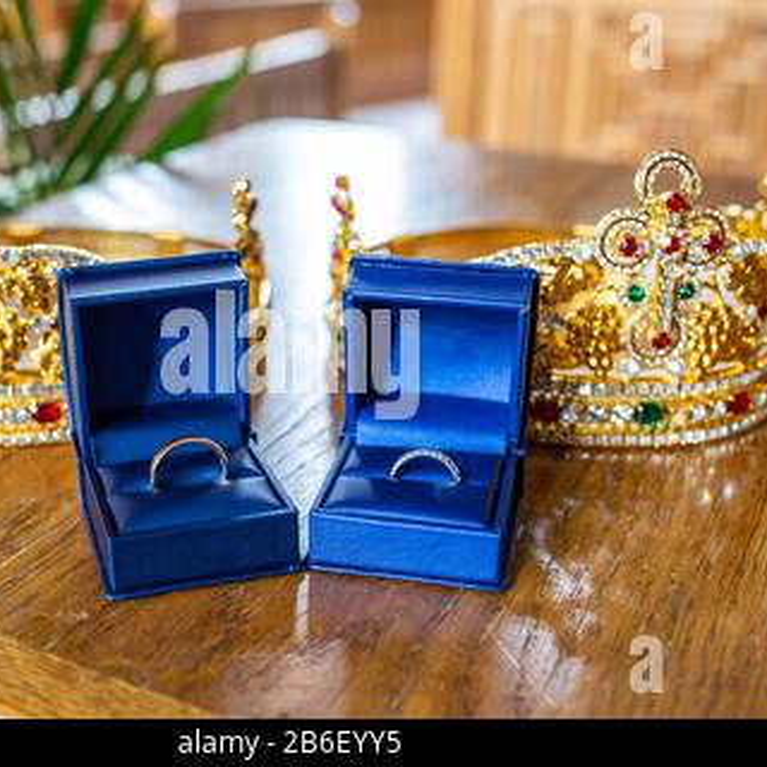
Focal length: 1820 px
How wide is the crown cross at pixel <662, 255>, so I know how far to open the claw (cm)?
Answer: ~3.9 centimetres
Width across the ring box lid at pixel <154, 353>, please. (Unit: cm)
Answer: ~6.0 centimetres
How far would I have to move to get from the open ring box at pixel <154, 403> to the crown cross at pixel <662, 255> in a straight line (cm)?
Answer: ~16.8 centimetres
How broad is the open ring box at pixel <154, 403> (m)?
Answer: ~0.053 metres
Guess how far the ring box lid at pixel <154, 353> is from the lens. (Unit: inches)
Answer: ~22.4 inches
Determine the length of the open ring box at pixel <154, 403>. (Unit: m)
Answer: ~0.098 metres
